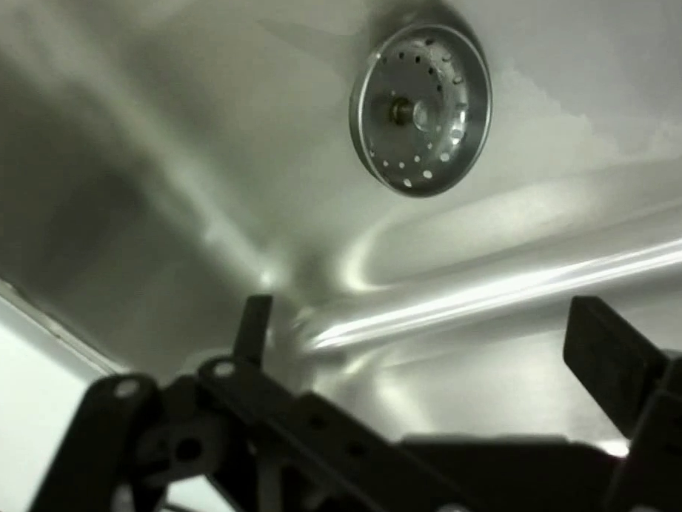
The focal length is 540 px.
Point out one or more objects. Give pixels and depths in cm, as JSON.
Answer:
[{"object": "plug", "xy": [423, 114], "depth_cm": 29.4}]

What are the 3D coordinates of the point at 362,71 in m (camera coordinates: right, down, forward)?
(0.011, -0.096, 0.283)

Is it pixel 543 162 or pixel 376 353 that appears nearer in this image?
pixel 543 162

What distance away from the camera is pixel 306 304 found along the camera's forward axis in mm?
393

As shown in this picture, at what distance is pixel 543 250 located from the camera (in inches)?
13.24

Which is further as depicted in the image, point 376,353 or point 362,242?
point 376,353

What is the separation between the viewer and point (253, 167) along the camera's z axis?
13.03 inches

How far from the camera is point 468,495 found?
0.08 metres

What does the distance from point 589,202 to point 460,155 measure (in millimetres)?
80

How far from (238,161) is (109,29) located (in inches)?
3.88

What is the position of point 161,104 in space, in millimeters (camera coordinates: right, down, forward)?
(-103, -87, 307)

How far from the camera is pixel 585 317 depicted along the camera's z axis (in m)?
0.15

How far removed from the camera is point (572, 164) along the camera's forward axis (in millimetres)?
302

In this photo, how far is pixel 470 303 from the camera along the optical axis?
35.3 centimetres

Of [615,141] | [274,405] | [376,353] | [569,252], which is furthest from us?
[376,353]

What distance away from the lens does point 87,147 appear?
0.30 m

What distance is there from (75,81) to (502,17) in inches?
8.78

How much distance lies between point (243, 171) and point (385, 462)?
0.894 ft
